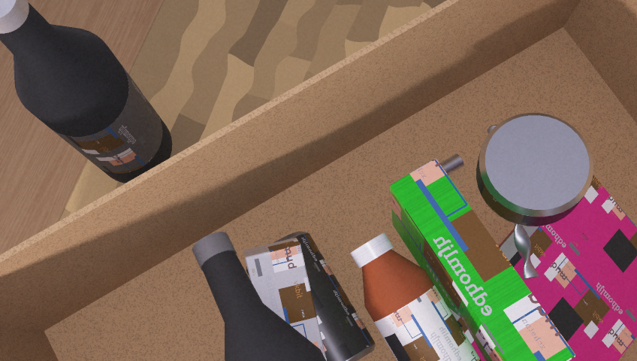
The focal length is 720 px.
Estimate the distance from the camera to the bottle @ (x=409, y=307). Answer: 0.501m
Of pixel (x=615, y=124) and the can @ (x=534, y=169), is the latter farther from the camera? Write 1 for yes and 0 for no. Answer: 0
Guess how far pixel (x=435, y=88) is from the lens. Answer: 0.671m
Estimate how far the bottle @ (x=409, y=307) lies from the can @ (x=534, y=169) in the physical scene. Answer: 0.145m
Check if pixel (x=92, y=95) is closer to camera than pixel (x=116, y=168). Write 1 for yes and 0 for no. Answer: 1
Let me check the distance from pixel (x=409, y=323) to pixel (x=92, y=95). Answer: 0.280m
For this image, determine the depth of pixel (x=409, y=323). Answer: 0.500m
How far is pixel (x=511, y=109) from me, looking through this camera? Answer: 0.710m
